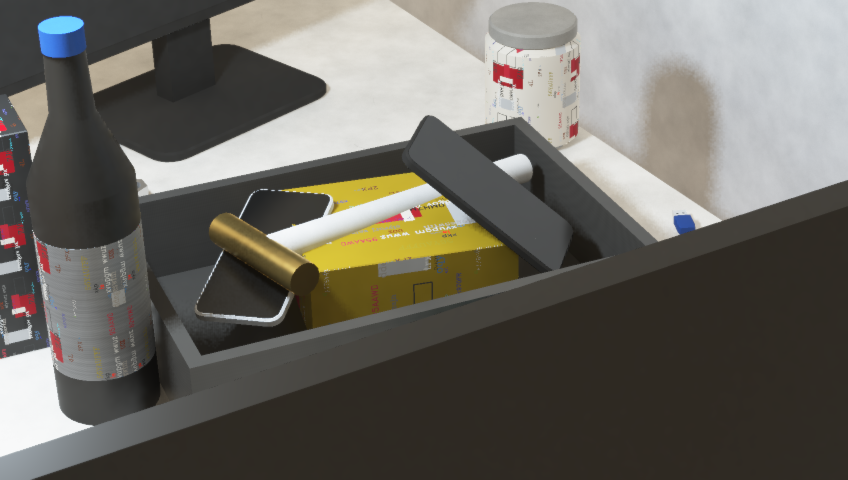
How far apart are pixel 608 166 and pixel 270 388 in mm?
965

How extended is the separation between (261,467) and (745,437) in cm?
26.9

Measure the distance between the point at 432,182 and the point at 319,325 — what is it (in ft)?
0.46

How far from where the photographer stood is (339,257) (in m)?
1.37

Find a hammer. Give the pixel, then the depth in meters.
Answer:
[313, 234], 1.376 meters

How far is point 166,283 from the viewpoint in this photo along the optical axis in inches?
58.00

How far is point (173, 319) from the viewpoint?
129.0 centimetres

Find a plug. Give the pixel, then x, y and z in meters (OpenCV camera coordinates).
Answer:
(683, 221), at (0.224, -0.016, 1.534)

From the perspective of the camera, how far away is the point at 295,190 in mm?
1462

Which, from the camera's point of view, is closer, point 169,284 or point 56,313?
point 56,313

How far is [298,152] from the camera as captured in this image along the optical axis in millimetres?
1682

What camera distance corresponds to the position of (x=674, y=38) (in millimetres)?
1884

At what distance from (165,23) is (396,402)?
1.03m

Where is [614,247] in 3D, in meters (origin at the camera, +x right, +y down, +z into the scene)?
(0.152, 0.006, 1.420)

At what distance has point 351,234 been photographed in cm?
139.6

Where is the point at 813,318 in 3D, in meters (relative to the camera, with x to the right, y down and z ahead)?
(0.188, 0.038, 0.859)

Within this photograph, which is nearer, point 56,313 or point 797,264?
point 797,264

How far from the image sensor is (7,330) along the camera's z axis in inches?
54.16
